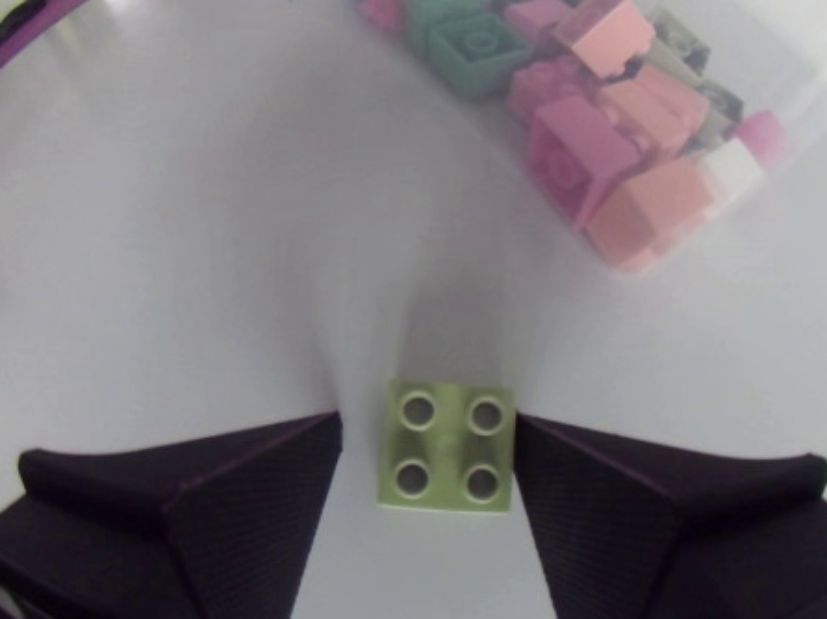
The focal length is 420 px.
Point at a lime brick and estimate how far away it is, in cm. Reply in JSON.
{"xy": [447, 445], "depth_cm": 9.5}
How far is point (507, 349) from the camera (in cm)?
12.5
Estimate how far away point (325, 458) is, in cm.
10.3
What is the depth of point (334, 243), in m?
0.14
